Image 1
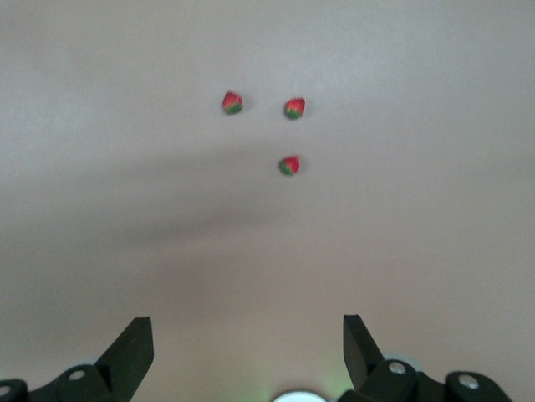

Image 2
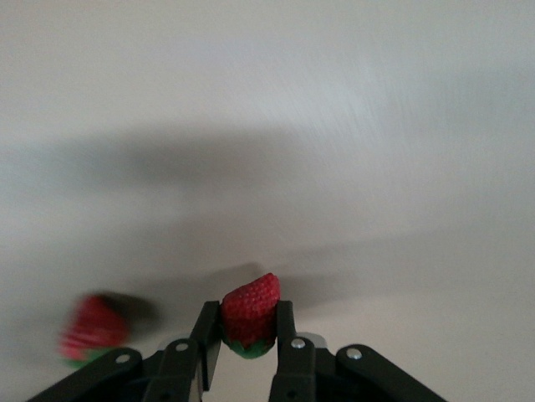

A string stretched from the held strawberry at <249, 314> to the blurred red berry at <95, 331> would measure 9.3 centimeters.
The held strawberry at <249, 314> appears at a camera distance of 14.9 centimeters.
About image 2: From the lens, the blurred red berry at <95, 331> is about 17.6 centimeters away.
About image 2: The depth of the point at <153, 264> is 18.9 centimeters.
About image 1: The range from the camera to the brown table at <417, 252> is 60.9 centimeters.
